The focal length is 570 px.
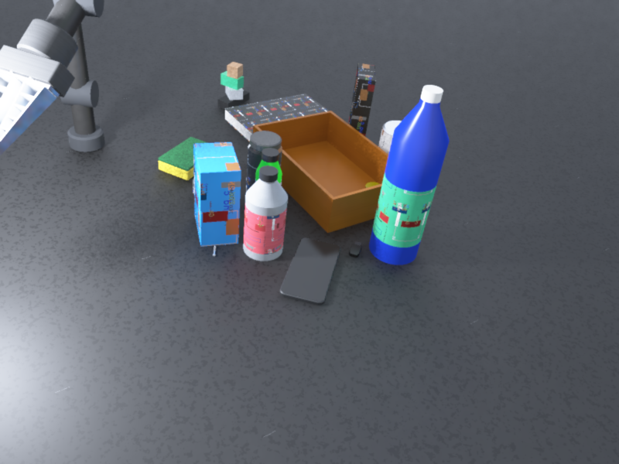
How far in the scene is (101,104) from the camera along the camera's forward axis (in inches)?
54.12

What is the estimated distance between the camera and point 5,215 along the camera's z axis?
1007 millimetres

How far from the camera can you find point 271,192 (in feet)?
3.005

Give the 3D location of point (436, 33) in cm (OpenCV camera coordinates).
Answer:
(45.8, -71.9, 207.9)

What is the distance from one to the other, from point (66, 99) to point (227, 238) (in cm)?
45.1

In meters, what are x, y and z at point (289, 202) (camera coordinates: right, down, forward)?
(-0.039, -0.059, 1.132)

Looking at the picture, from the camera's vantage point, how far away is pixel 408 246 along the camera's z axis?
0.990m

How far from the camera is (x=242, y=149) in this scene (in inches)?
50.19

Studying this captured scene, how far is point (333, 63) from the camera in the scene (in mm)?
1744

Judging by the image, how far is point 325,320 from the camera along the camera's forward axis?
88.8 cm

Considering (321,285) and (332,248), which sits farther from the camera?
(332,248)

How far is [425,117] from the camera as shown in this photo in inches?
34.07

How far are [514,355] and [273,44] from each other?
1.296 m

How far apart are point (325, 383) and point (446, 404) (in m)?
0.169

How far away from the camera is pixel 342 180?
1.211 metres

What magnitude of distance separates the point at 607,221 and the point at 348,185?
546 millimetres

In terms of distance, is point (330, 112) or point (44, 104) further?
point (330, 112)

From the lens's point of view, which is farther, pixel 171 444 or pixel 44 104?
pixel 44 104

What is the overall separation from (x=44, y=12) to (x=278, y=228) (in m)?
1.362

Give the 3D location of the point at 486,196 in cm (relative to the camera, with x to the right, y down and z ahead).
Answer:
(37.8, -7.5, 122.7)

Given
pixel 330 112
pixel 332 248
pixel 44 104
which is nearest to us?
pixel 44 104

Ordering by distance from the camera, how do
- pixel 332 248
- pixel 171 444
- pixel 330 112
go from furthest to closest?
1. pixel 330 112
2. pixel 332 248
3. pixel 171 444

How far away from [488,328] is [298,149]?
598 millimetres
